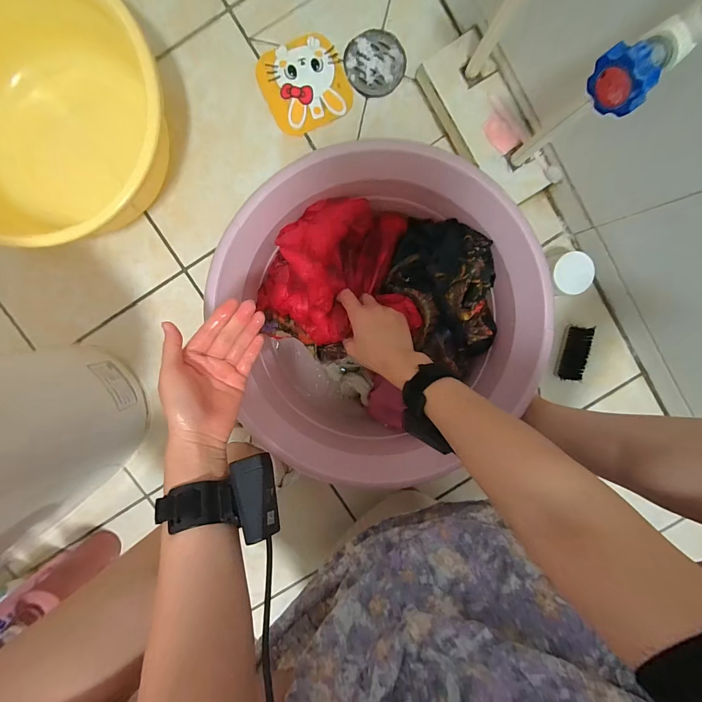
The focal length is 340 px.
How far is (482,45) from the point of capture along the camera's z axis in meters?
0.493

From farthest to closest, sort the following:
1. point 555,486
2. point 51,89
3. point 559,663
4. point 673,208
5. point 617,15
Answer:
point 51,89
point 673,208
point 617,15
point 559,663
point 555,486

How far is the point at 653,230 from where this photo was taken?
0.473m

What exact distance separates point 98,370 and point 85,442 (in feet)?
0.372

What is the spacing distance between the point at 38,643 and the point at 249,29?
32.44 inches

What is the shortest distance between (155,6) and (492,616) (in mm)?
971

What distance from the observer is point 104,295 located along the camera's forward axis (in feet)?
2.008

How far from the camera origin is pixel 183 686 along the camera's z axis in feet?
0.747

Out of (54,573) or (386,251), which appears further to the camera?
(54,573)

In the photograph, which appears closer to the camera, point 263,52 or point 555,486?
point 555,486

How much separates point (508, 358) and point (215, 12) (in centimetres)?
73.8

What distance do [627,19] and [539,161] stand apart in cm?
22.0

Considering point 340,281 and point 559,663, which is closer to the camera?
point 559,663

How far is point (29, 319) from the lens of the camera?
620mm

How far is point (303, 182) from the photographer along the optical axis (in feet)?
1.489

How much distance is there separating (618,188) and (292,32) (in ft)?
1.890

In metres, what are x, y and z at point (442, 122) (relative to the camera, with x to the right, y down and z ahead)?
(0.153, -0.384, 0.575)

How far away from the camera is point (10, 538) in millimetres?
432

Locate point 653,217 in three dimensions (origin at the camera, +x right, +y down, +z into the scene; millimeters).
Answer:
(412, -182, 467)

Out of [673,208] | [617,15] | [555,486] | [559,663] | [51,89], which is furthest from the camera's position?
[51,89]

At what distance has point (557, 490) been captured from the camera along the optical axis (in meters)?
0.237

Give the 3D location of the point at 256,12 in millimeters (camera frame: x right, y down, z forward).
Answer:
(-158, -565, 572)

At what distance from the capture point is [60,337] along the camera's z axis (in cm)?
61.7
